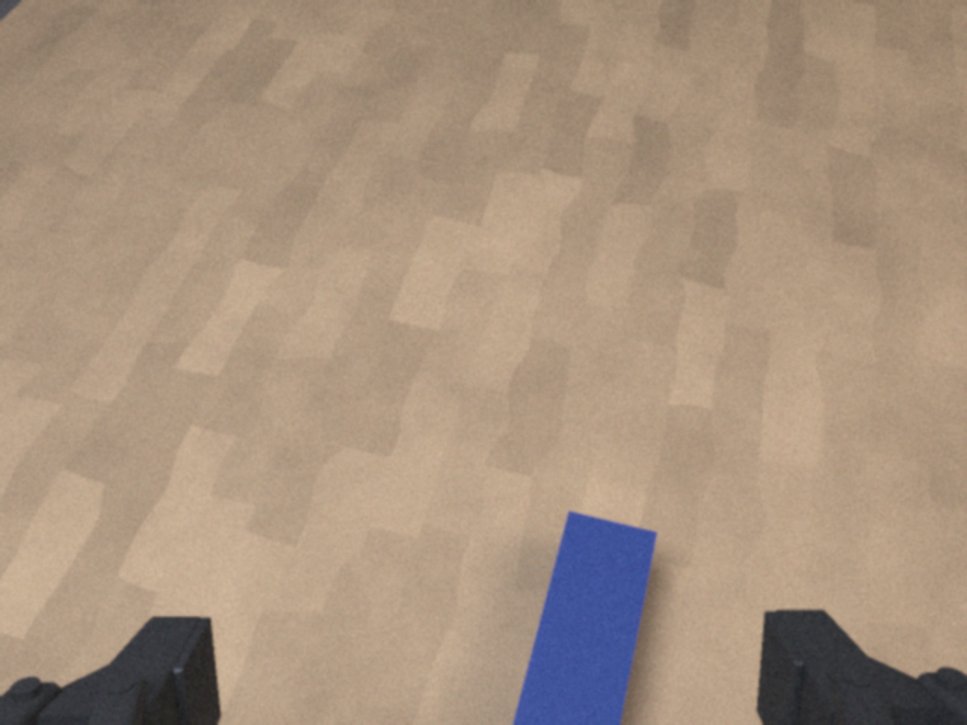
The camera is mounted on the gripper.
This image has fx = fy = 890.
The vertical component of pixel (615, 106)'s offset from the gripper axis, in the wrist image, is 10.7 centimeters up.
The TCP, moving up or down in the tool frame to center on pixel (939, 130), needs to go 9.4 centimeters up.
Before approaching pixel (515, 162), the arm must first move 1.7 centimeters to the right and 7.8 centimeters up.
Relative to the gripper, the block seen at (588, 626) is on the right.
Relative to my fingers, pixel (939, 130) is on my right.
